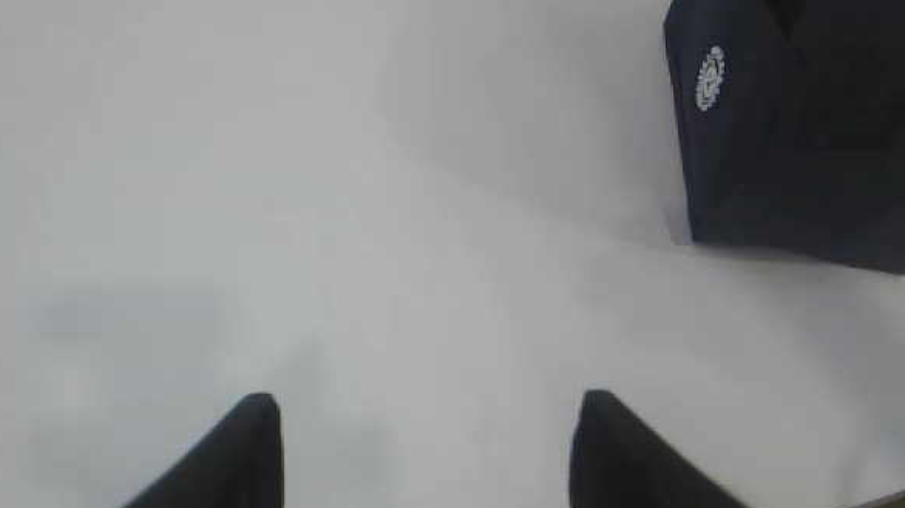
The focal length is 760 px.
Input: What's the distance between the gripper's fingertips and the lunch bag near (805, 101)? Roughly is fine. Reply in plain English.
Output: About 12 inches from the lunch bag near (805, 101).
